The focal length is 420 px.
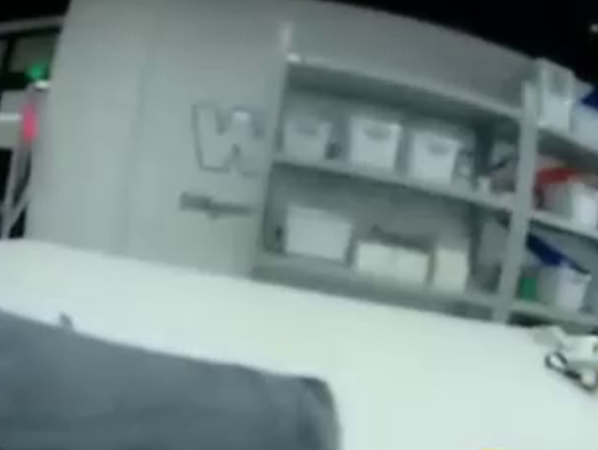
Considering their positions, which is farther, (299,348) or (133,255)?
(133,255)

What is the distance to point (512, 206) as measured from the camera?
2245mm

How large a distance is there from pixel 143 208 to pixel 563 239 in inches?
130.21

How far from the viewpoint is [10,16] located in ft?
9.82

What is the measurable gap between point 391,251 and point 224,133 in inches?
53.80

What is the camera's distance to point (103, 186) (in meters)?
2.66

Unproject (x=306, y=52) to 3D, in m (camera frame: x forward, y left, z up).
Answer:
(2.858, -0.095, 1.247)

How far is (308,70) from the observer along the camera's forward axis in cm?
231.7

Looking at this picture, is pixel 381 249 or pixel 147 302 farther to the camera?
pixel 381 249

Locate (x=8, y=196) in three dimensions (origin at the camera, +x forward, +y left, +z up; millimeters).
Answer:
(2361, 1955, 243)

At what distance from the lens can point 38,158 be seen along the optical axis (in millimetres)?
2565

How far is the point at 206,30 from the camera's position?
2.79 metres

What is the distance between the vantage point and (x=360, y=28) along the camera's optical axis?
2878 mm

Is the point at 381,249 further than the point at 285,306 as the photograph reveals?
Yes

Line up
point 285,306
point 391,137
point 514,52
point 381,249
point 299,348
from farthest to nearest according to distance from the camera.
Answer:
point 514,52, point 381,249, point 391,137, point 285,306, point 299,348

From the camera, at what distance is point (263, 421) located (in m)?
0.36

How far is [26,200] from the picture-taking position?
2468 millimetres

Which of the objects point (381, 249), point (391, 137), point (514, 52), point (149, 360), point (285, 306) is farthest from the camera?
point (514, 52)

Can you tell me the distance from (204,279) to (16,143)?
7.378ft

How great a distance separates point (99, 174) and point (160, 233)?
1.994ft

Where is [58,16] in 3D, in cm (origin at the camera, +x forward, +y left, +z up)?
(304.6, 208.8, 200.4)

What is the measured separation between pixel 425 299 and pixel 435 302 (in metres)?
0.08

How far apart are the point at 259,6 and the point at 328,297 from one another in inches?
99.78
